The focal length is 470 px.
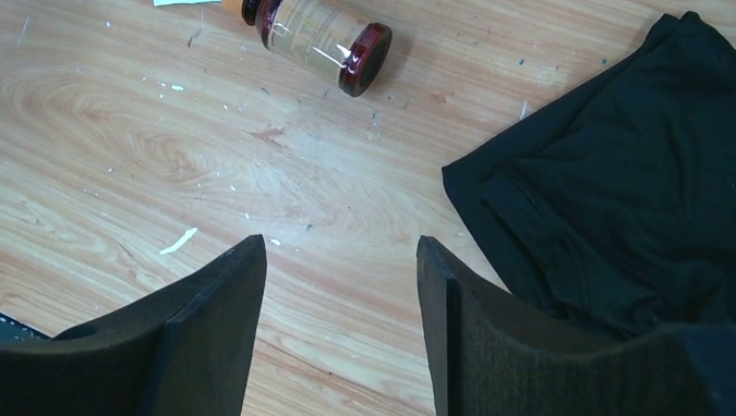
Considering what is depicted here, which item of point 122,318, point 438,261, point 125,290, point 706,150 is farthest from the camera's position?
point 125,290

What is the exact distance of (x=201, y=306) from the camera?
0.090m

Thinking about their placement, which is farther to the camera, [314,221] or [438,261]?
[314,221]

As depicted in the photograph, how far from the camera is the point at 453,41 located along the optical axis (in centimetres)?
28.1

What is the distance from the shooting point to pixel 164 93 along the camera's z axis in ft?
1.038

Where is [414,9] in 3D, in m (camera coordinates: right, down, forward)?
(0.029, -0.122, 0.282)

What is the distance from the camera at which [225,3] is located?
10.69 inches

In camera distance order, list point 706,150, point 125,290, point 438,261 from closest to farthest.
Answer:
point 438,261
point 706,150
point 125,290

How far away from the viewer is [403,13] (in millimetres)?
284

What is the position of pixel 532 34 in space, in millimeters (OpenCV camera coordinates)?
(97, -103, 273)

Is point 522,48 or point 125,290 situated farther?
point 125,290

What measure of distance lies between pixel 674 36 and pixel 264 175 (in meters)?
0.249

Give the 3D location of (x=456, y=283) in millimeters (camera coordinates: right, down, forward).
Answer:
(19, 16, 102)

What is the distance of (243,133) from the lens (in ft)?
1.016

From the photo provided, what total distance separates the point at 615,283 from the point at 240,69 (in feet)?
0.840

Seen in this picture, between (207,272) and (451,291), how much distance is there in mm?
56

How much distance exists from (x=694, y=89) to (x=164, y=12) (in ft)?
1.056

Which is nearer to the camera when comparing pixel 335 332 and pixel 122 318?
pixel 122 318

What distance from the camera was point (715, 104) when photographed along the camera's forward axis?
0.233 metres

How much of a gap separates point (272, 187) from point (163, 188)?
8.1cm

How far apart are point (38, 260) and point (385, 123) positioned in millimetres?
281

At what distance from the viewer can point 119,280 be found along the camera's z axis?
338 millimetres

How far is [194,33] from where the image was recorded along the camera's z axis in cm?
30.8
